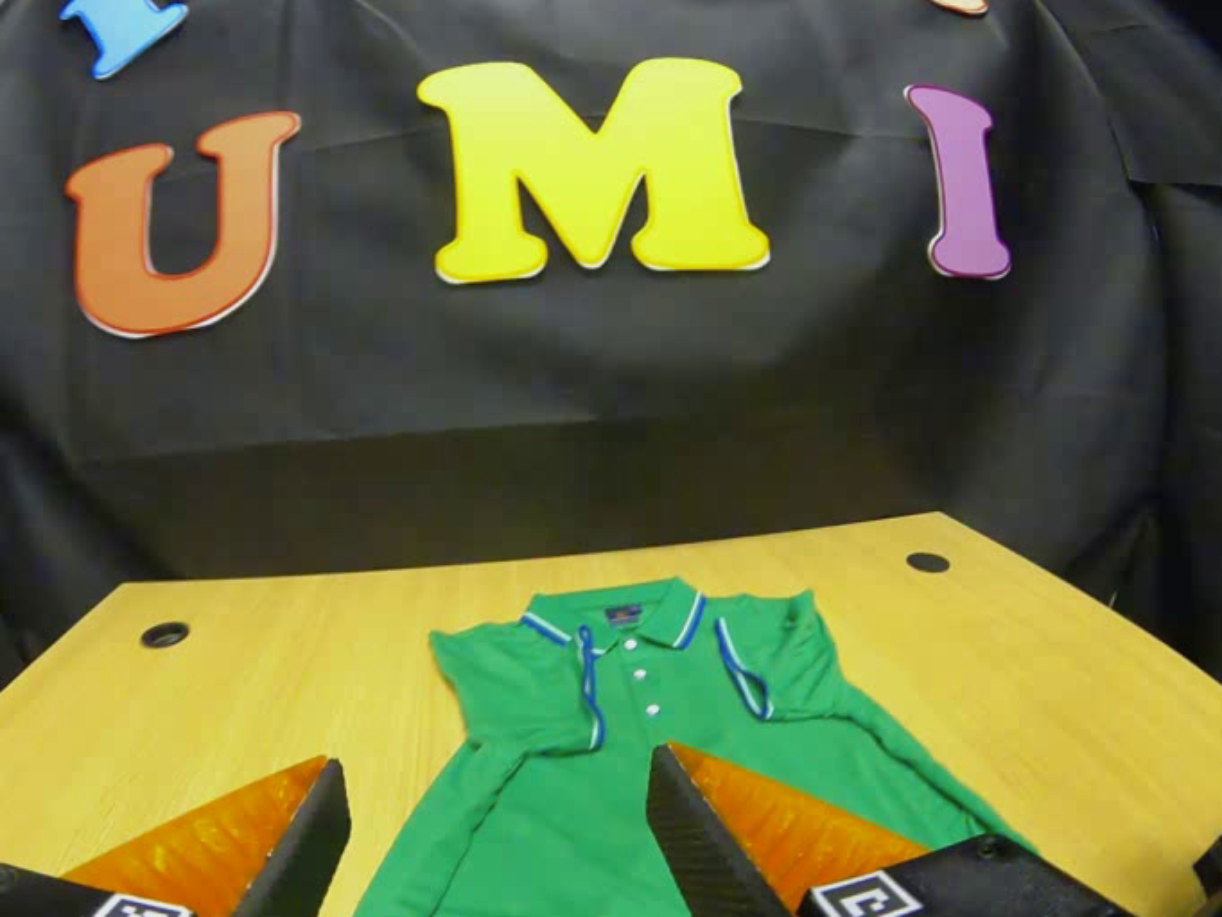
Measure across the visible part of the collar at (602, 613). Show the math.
True span ≈ 17.3 cm
Edges: (523, 613), (702, 613)
Span in the image = 702 - 523 = 179 px
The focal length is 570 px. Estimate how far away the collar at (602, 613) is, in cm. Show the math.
Distance = focal length · true span / span in the image = 570 · 17.3 / 179 = 55.1 cm
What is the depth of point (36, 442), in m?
0.543
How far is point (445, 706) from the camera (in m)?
0.441
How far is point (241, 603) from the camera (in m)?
0.609
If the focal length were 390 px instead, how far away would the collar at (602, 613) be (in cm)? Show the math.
Distance = focal length · true span / span in the image = 390 · 17.3 / 179 = 37.7 cm
